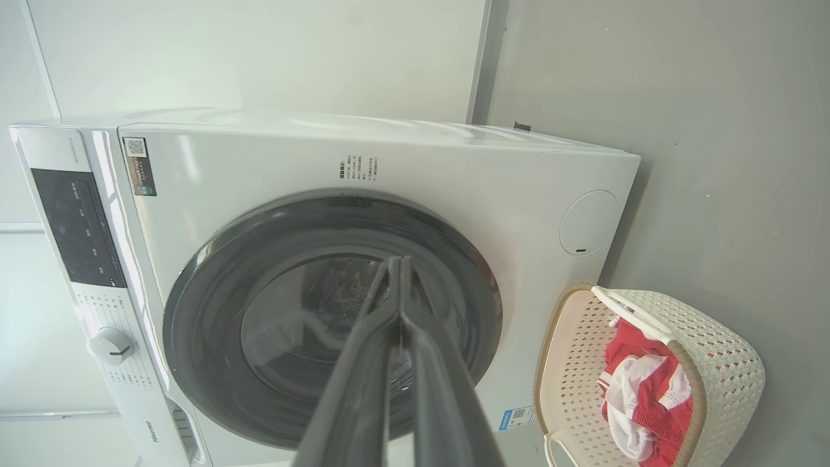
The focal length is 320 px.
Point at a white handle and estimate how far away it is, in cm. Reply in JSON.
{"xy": [655, 331], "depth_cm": 33.6}
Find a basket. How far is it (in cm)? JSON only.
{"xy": [716, 355], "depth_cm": 32.2}
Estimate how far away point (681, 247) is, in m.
0.449
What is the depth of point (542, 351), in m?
0.533
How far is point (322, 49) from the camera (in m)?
0.921
